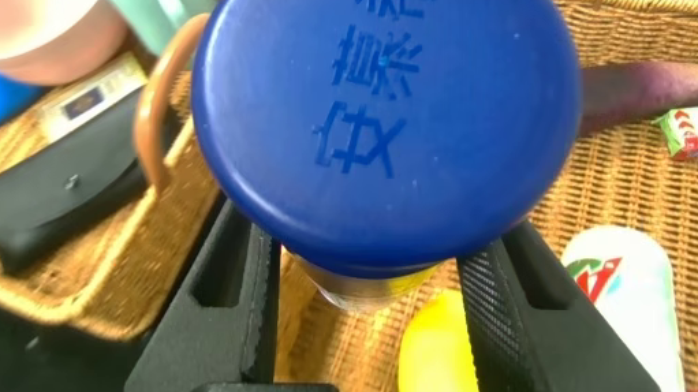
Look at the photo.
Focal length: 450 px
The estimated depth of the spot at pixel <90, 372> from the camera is 29 cm.
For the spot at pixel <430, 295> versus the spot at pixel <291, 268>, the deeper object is the spot at pixel <430, 295>.
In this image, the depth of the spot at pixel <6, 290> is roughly 25 cm.
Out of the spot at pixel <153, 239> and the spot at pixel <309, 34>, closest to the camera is the spot at pixel <309, 34>.
